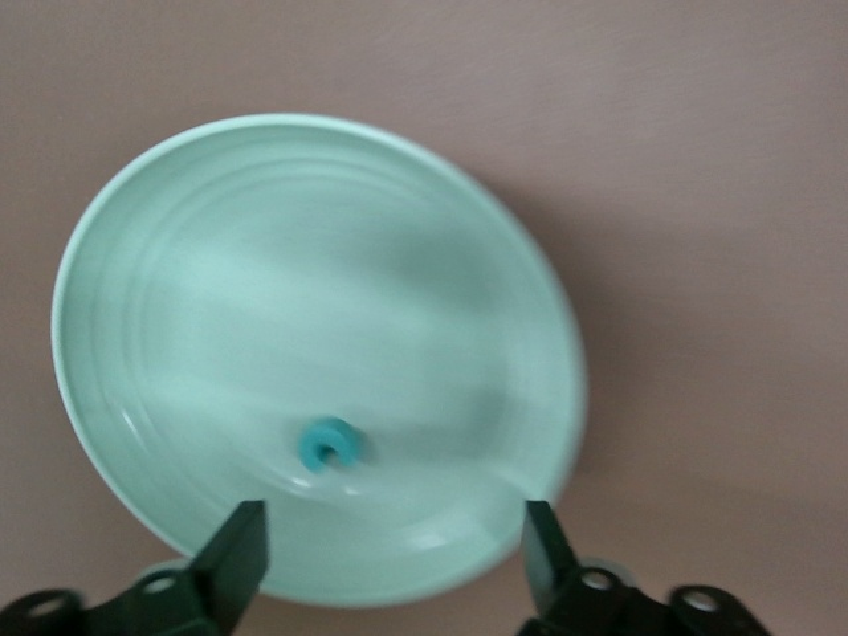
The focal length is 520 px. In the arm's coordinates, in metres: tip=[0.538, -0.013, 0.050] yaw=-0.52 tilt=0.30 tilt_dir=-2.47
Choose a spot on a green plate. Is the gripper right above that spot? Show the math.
Green plate: at (199, 264)
Spot straight below the gripper: (416, 430)
Gap right in the image: about -0.082 m
Gap up in the image: about 0.071 m
Image right, in the arm's axes = (cos(yaw), sin(yaw)) = (cos(-0.52), sin(-0.52)) = (0.868, -0.497)
Image up, in the arm's axes = (-sin(yaw), cos(yaw)) = (0.497, 0.868)
Move = gap right * image right + gap up * image up = -0.082 * (0.868, -0.497) + 0.071 * (0.497, 0.868) = (-0.036, 0.102) m
Target = tip + move = (0.538, -0.013) + (-0.036, 0.102) = (0.502, 0.089) m
Distance to move = sqrt((-0.036)^2 + 0.102^2) = 0.108 m
Lined up (within 0.02 m)? 0.108 >= 0.02, so no
